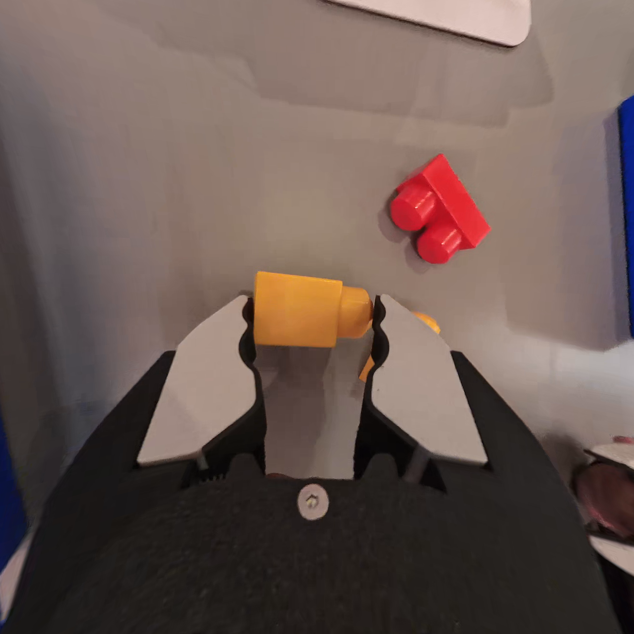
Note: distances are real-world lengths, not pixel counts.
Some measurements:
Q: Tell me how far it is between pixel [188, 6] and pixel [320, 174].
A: A straight line from pixel [188, 6] to pixel [320, 174] would be 10.9cm long.
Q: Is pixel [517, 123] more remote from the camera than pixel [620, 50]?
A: no
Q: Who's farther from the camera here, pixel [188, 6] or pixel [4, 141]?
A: Between pixel [188, 6] and pixel [4, 141], the object deeper in the scene is pixel [188, 6].
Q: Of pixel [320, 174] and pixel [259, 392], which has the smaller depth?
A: Of pixel [320, 174] and pixel [259, 392], nearest the camera position is pixel [259, 392].
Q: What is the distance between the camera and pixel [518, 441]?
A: The depth at pixel [518, 441] is 6.3cm.
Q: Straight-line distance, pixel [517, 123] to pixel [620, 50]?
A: Going straight from pixel [517, 123] to pixel [620, 50] covers 19.9cm.
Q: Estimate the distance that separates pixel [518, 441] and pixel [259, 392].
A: Measured in 3D, the distance from pixel [518, 441] to pixel [259, 392] is 6.6cm.
